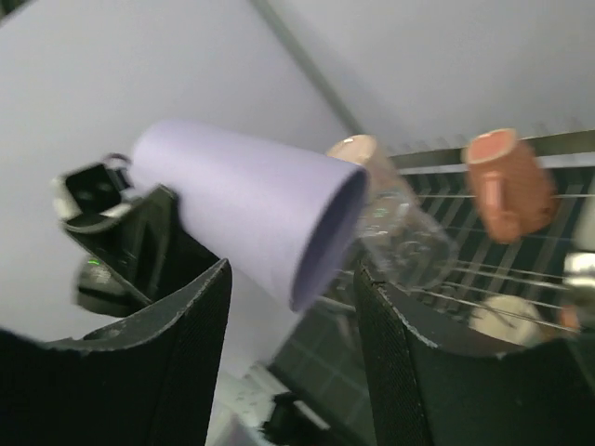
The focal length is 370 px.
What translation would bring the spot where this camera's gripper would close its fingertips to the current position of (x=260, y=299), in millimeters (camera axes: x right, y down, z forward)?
(-104, 197, 868)

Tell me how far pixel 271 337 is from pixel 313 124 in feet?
2.068

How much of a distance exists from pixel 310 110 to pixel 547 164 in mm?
608

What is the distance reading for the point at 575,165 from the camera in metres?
0.763

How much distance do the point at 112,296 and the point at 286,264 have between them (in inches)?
9.29

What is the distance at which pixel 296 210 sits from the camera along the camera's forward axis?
162 millimetres

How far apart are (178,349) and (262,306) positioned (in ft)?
3.168

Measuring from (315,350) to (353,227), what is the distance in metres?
0.763

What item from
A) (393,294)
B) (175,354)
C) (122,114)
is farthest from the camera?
(122,114)

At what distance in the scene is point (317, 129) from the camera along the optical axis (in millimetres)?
1066

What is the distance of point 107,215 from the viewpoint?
31.3 cm

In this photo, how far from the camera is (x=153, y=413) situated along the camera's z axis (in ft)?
0.230

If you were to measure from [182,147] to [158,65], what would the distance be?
0.696 metres

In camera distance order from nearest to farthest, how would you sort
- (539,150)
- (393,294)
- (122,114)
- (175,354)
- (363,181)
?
(175,354) → (393,294) → (363,181) → (539,150) → (122,114)

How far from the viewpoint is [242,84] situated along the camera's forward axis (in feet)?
2.974

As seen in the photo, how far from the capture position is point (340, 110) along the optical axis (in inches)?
42.69

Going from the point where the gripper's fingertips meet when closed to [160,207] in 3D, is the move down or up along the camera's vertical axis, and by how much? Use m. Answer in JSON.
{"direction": "up", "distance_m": 0.026}

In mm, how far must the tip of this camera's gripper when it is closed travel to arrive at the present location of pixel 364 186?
84

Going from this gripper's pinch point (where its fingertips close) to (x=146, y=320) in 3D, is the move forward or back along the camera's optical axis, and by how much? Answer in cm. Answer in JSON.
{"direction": "back", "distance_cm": 6.5}

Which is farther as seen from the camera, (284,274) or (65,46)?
(65,46)

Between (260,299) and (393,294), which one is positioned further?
(260,299)

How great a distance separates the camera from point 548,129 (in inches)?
29.87

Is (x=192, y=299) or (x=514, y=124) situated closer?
(x=192, y=299)

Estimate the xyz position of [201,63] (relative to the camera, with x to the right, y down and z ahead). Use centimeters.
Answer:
(-22.6, -36.8, 83.7)

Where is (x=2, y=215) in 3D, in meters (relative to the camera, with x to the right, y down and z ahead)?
(-0.539, -0.014, 0.654)

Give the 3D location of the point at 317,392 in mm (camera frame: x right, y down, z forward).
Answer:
(42, 385, 820)

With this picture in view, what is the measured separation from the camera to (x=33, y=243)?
685 millimetres
